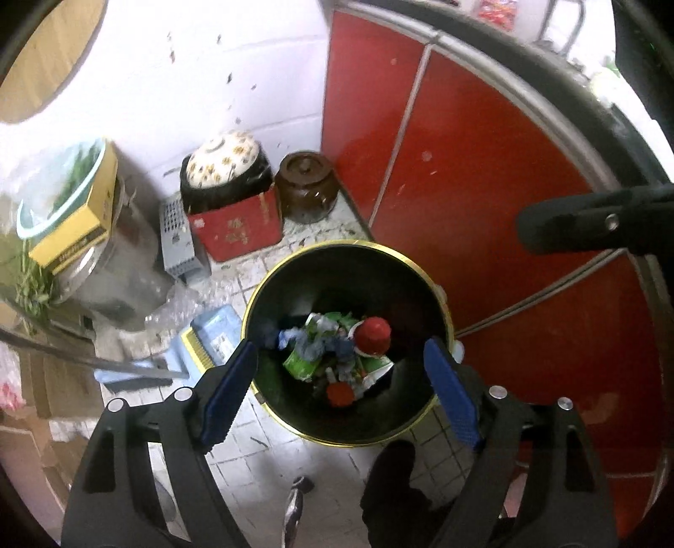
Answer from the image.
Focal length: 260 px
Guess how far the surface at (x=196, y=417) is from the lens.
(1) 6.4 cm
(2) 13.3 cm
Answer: (1)
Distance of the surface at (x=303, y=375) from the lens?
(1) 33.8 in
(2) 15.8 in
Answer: (2)
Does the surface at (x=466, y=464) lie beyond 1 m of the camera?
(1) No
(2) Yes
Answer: (1)
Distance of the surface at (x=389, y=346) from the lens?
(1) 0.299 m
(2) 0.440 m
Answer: (2)
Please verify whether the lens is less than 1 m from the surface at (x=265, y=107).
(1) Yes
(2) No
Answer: (1)
